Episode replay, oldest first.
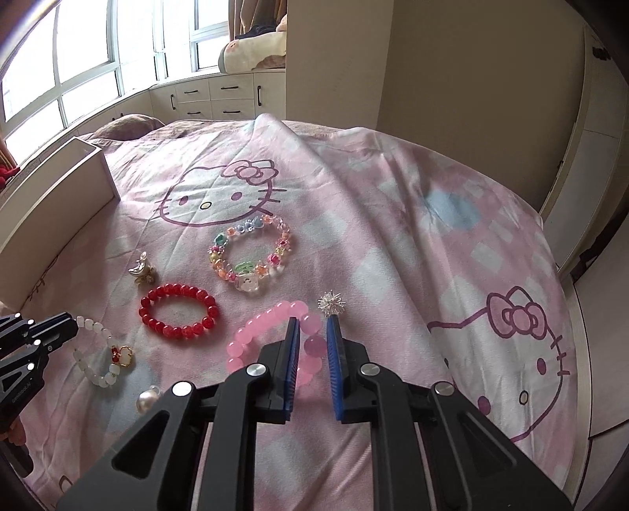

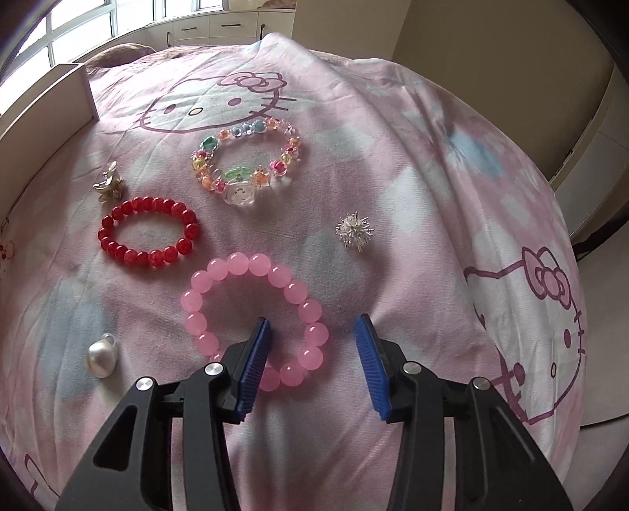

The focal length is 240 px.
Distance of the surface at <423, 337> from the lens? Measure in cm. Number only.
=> 10.9
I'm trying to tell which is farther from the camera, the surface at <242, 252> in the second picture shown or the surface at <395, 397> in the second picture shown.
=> surface at <242, 252> in the second picture shown
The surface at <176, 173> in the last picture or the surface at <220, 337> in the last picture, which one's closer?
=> surface at <220, 337> in the last picture
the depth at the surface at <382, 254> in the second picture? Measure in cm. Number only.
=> 12.9
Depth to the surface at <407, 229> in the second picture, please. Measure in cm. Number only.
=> 13.0
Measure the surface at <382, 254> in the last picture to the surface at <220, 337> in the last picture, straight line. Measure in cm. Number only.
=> 9.4
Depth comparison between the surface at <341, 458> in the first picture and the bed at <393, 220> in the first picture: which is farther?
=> bed at <393, 220> in the first picture
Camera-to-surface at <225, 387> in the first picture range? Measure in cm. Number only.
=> 6.8
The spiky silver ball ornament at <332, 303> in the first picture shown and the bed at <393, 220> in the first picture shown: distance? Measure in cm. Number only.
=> 11.6
